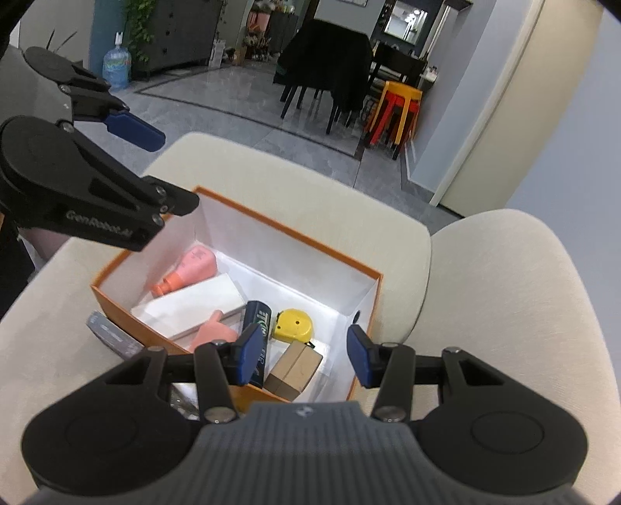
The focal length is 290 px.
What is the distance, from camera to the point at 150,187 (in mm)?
131

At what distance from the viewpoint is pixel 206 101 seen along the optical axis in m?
2.021

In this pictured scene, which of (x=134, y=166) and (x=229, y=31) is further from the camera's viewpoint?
(x=229, y=31)

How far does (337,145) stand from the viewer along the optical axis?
79.42 inches

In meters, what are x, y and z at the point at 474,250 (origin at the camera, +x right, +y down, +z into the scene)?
(0.291, -0.025, 0.443)

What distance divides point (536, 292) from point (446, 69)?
2.077 m

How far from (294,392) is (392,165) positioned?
2.083m

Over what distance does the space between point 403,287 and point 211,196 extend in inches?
13.90

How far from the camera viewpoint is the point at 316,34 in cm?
155.4

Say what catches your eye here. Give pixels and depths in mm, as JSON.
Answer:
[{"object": "orange box", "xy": [128, 326], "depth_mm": 274}]

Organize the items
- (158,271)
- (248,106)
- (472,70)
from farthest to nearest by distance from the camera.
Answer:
(248,106) > (472,70) > (158,271)

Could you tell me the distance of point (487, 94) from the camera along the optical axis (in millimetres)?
1182

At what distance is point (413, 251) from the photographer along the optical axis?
52.4cm

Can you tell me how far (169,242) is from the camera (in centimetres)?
37.6

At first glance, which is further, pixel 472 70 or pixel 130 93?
pixel 130 93

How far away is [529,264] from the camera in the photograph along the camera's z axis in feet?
1.093

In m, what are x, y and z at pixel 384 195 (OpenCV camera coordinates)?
(0.468, -0.424, 1.699)

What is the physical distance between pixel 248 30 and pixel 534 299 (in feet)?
18.157
